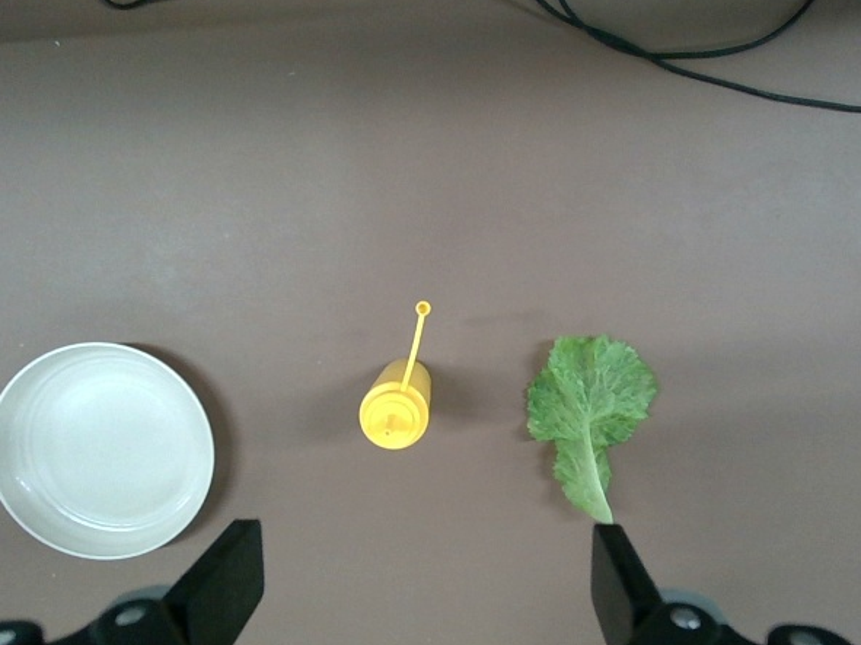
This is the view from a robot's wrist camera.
Input: To bring the green lettuce leaf horizontally closer to the yellow squeeze bottle at pixel (396, 402), is moving it rightward in the image the wrong way?
Output: yes
Input: From this camera angle, which side of the green lettuce leaf should you avoid searching to find the yellow squeeze bottle at pixel (396, 402): left or right?
Output: right
